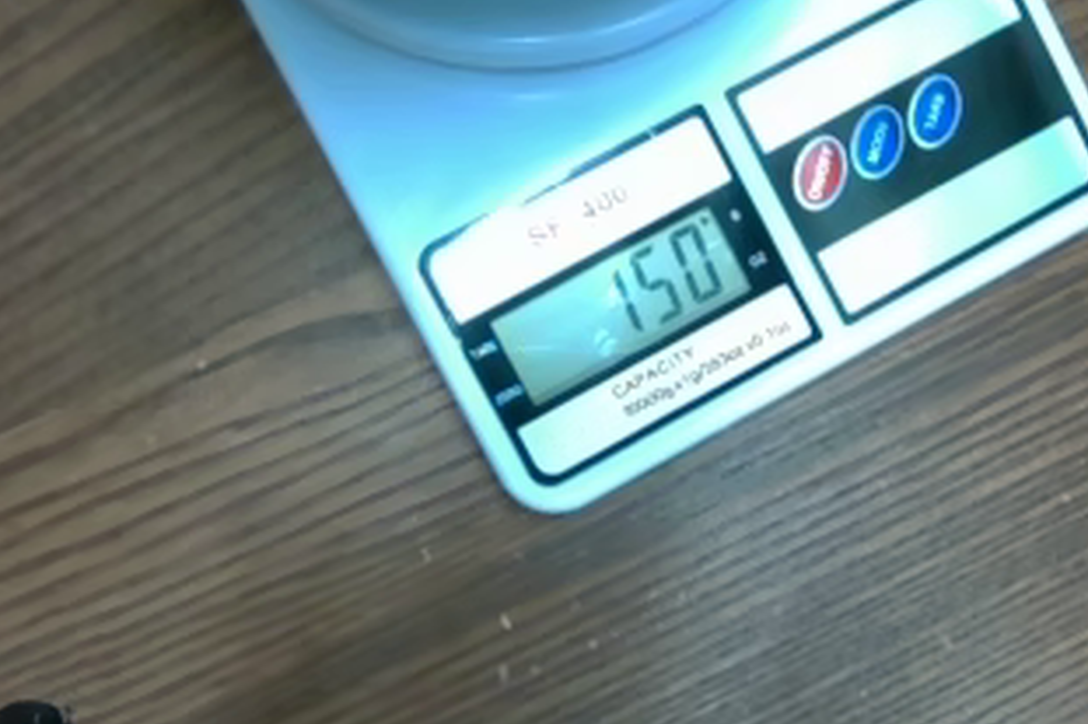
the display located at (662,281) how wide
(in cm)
Approx. 2.0 cm.
